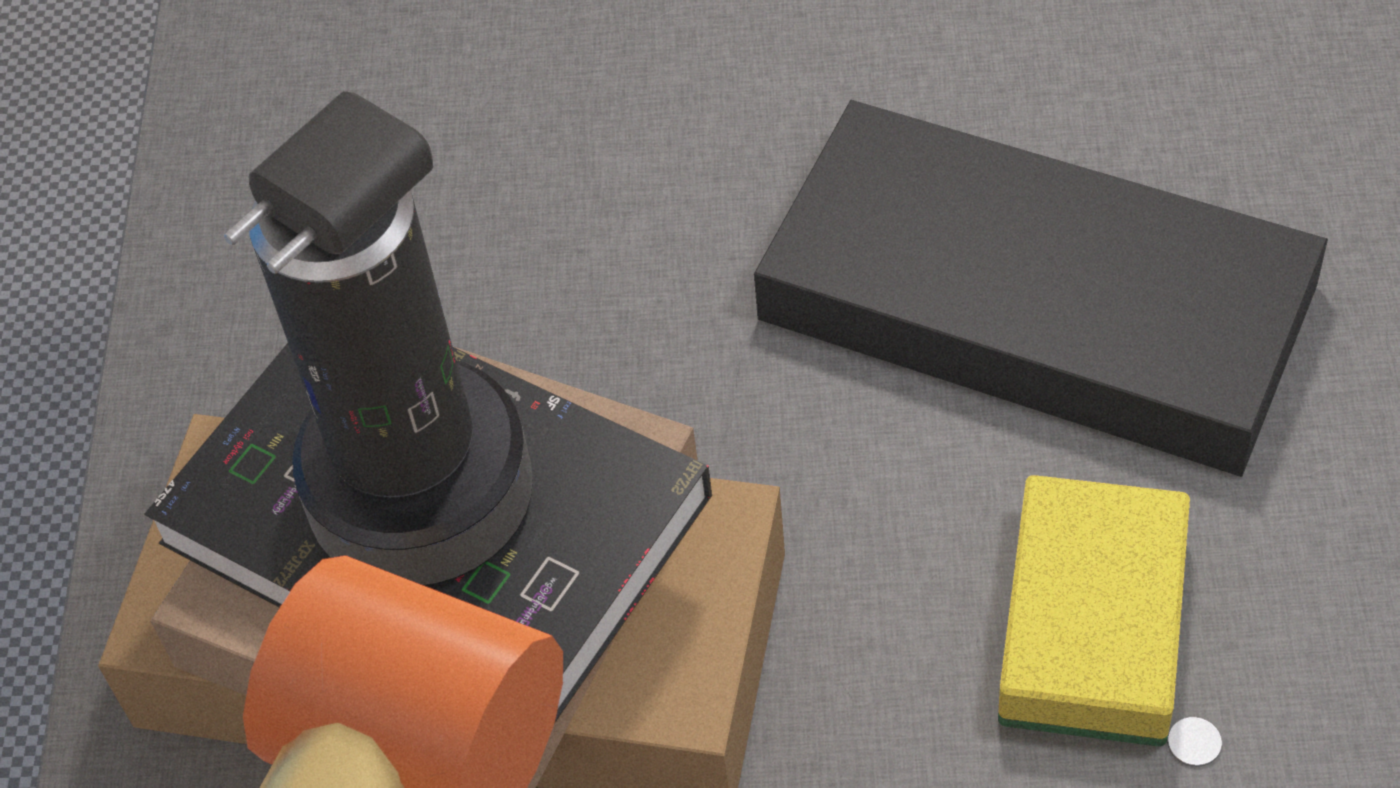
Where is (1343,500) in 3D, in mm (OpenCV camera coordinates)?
(270, 45, 990)

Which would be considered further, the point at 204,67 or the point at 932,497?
the point at 204,67

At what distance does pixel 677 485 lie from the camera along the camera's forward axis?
34.72 inches

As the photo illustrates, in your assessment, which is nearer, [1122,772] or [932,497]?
[1122,772]

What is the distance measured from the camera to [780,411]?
1036mm

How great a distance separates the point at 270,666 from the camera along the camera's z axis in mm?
556

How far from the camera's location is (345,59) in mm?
1178

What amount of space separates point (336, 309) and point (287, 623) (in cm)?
21.0

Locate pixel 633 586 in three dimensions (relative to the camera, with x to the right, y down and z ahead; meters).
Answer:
(-0.025, 0.071, 0.874)

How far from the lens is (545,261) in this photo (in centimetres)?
109.4

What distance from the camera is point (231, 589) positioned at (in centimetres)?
89.6

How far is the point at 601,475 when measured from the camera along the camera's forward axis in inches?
34.92

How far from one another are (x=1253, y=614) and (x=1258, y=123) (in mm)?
266

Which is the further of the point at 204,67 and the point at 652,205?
the point at 204,67

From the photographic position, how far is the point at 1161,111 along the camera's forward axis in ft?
3.674

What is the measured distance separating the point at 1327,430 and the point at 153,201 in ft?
1.821

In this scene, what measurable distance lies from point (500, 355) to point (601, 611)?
0.239m
